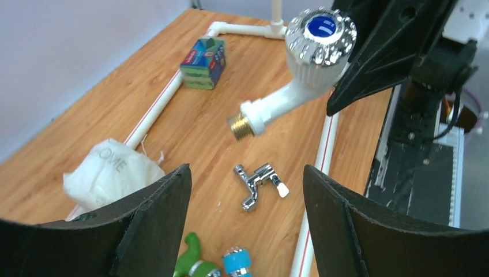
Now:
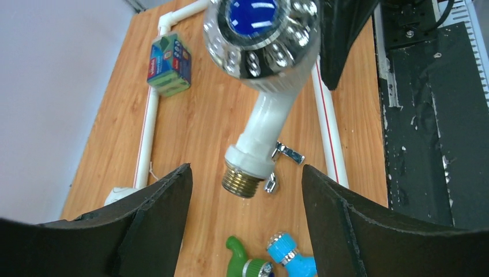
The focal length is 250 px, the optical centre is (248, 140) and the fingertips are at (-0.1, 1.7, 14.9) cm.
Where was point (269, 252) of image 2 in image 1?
[224, 260]
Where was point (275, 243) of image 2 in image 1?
[234, 254]
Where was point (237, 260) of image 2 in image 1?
[190, 256]
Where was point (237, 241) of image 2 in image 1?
[197, 239]
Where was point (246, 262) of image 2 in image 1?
[197, 262]
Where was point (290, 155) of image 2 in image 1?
[277, 186]
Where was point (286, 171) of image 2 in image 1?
[268, 197]
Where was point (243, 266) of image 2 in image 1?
[193, 264]
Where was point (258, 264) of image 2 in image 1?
[209, 266]
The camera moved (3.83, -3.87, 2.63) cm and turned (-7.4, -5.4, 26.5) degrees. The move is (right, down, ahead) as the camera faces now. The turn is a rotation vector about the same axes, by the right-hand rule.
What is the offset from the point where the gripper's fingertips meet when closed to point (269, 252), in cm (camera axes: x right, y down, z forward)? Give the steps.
In image 1: (224, 260)
Lens distortion: small
With the camera's turn undone = (224, 260) rotated by (7.4, 5.4, -26.5) degrees = (294, 217)
Disparity in y = 217 - 252 = -35 px
Pixels from centre = 217 - 140 = 77 px
Depth = (focal length · move down - pixels from centre · move ahead) / disparity = (250 · (-3.87) - 77 · 2.63) / (-35) = (-967.5 - 202.51) / (-35) = -1170.01 / (-35) = 33.4 cm
Right of the camera = (x - centre x) · depth / focal length = (269 - 248) · 33.4 / 250 = 2.8 cm
Down from the camera = (y - centre y) · depth / focal length = (252 - 140) · 33.4 / 250 = 15.0 cm
Offset = (right, down, depth) - fingertips = (2.8, 15.0, 33.4) - (-0.1, 1.7, 14.9) = (2.9, 13.3, 18.5) cm
Between the fingers? no
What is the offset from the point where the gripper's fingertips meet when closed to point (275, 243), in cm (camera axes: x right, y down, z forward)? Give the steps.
In image 1: (234, 254)
Lens distortion: small
With the camera's turn undone = (234, 254) rotated by (7.4, 5.4, -26.5) degrees = (300, 208)
Disparity in y = 208 - 243 = -35 px
Pixels from centre = 208 - 140 = 68 px
Depth = (focal length · move down - pixels from centre · move ahead) / disparity = (250 · (-3.87) - 68 · 2.63) / (-35) = (-967.5 - 178.84) / (-35) = -1146.34 / (-35) = 32.8 cm
Right of the camera = (x - centre x) · depth / focal length = (275 - 248) · 32.8 / 250 = 3.5 cm
Down from the camera = (y - centre y) · depth / focal length = (243 - 140) · 32.8 / 250 = 13.5 cm
Offset = (right, down, depth) - fingertips = (3.5, 13.5, 32.8) - (-0.1, 1.7, 14.9) = (3.6, 11.8, 17.9) cm
Between the fingers? no
